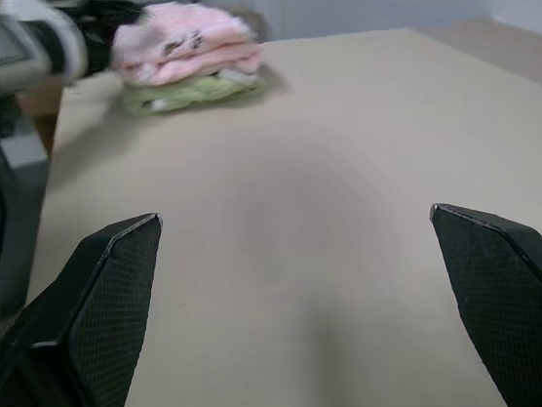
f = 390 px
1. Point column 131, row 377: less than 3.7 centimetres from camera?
No
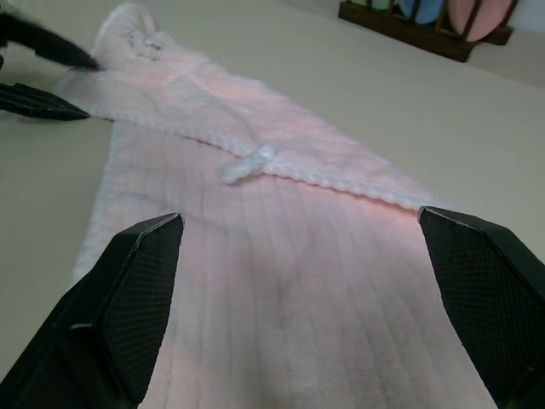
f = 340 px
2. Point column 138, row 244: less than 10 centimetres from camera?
Yes
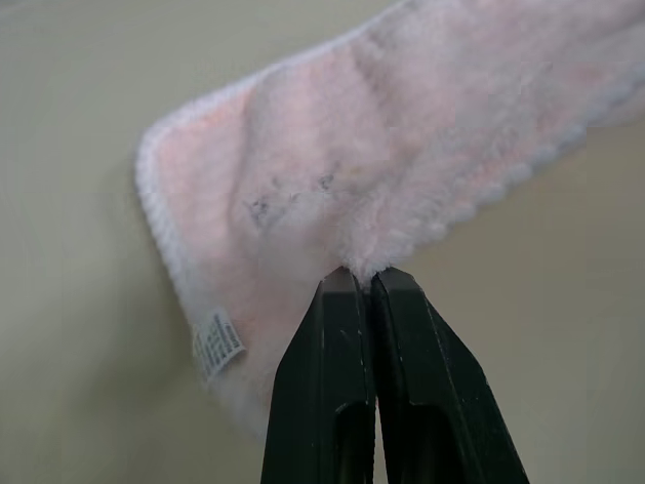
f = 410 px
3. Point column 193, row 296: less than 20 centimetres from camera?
Yes
